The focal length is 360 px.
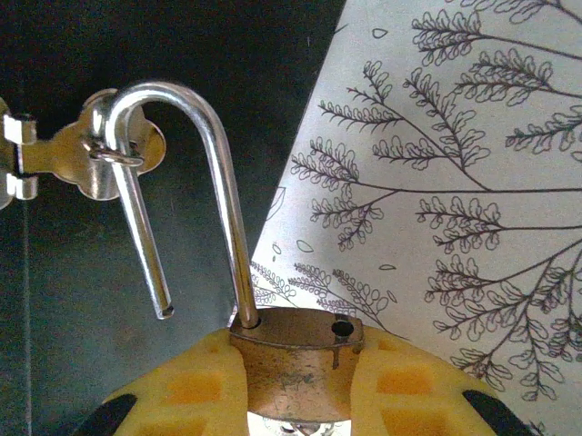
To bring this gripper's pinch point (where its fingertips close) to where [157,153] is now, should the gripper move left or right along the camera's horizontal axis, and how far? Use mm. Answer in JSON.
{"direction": "left", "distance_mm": 39}

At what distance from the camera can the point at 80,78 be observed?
0.083 meters

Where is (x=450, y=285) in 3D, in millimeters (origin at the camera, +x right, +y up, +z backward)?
(38, -16, -85)

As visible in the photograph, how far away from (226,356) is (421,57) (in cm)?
8.2

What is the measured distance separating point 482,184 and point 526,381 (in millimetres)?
44

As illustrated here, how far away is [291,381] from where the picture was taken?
8.6cm

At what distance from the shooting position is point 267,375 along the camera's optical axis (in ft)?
0.284

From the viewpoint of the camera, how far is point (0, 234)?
0.296ft

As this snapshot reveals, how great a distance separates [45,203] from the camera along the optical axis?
0.303 ft

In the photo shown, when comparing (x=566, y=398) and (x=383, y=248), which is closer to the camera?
(x=566, y=398)

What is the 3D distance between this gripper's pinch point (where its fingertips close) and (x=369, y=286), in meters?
0.027

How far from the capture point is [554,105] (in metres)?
0.067

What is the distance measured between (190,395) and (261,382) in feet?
0.065

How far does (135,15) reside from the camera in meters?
0.083

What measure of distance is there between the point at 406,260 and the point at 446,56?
4.9 centimetres

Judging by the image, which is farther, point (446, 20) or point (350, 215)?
point (350, 215)

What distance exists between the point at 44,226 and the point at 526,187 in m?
0.118

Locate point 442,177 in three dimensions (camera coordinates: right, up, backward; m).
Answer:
(0.035, 0.009, -0.083)

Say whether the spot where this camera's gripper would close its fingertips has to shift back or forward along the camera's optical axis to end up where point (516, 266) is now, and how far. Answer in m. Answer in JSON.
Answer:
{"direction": "back", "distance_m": 0.018}

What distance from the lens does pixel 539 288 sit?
0.238ft

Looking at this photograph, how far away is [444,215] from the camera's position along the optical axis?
0.276ft

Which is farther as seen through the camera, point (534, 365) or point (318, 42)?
point (318, 42)

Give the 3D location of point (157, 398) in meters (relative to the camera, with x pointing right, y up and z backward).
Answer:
(-0.027, -0.036, -0.070)

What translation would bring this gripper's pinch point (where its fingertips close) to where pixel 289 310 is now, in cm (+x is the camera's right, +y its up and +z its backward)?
(-0.2, 1.0, -0.6)

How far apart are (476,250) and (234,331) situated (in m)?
0.061
